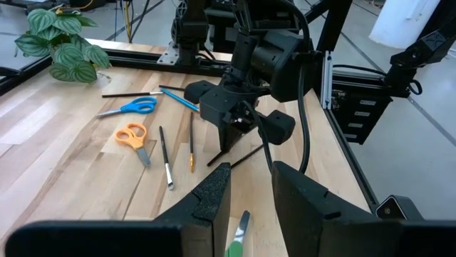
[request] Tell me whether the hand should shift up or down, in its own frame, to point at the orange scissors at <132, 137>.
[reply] down
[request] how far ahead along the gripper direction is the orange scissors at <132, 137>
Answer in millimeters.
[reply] 294 millimeters
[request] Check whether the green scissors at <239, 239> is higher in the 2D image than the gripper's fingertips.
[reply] no
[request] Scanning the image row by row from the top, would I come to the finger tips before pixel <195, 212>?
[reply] yes
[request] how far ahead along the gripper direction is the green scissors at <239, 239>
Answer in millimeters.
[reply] 136 millimeters
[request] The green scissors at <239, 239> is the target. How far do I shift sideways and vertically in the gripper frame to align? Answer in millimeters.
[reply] 1 millimeter right; 179 millimeters down
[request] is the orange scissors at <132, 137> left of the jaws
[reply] yes
